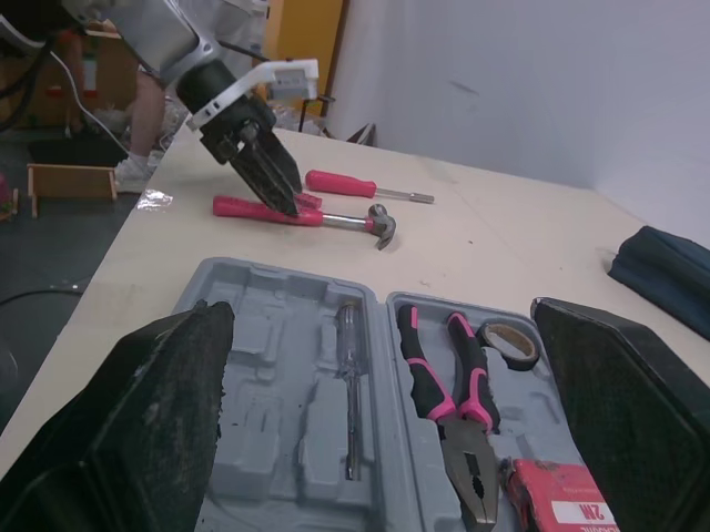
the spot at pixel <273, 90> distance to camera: 35cm
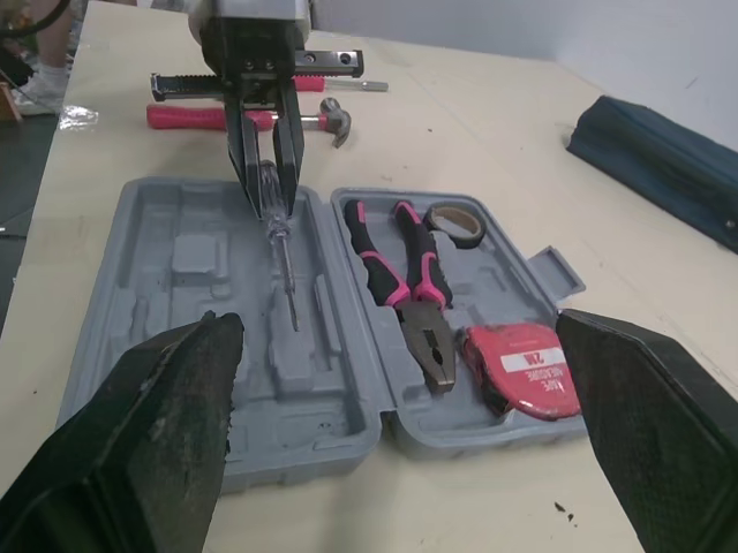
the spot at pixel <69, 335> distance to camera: 21cm
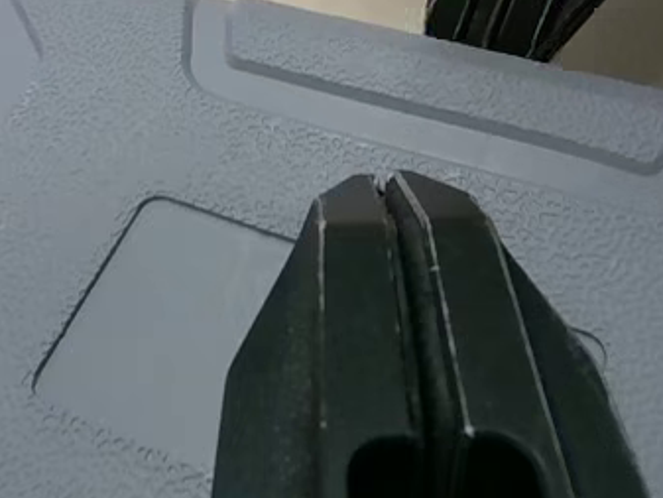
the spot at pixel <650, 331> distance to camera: 9cm
